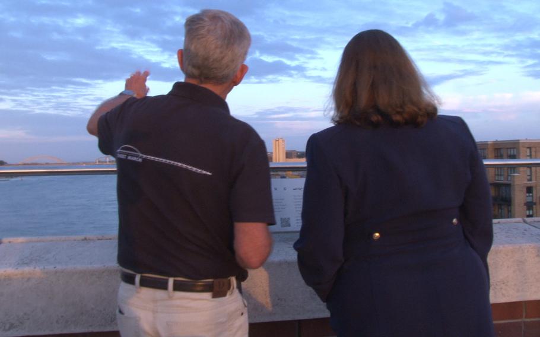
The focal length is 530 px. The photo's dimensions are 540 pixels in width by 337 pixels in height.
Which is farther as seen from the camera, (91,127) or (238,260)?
(91,127)

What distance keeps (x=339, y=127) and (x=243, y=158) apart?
0.41 meters

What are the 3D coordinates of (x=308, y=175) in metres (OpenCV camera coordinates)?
(0.15, 0.03, 1.99)

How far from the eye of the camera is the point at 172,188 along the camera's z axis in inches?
73.2

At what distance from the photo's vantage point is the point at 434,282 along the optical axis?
75.3 inches

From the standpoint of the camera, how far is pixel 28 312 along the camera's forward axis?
2.75 metres

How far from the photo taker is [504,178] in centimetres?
382

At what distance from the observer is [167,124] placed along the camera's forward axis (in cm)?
190

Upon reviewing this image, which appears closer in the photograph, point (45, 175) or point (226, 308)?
point (226, 308)

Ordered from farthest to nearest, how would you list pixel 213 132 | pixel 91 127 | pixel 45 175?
pixel 45 175 → pixel 91 127 → pixel 213 132

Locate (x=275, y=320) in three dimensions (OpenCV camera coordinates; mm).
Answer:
(31, 838, 2953)

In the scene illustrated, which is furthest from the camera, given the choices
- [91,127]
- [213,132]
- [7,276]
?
[7,276]

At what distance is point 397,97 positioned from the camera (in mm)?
1951

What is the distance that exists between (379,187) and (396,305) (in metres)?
0.42

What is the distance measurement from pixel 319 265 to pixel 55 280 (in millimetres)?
1538

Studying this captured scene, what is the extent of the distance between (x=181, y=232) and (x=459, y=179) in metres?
1.05

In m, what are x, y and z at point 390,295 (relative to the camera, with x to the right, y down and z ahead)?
(0.43, 0.45, 1.89)

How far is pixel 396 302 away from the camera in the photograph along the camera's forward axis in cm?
189

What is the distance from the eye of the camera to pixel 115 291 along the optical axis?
2.79m

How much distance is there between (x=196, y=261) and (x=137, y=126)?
54cm

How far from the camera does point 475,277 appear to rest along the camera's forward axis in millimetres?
1992

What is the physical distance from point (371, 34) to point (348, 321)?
3.56 ft

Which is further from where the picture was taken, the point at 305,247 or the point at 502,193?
the point at 502,193
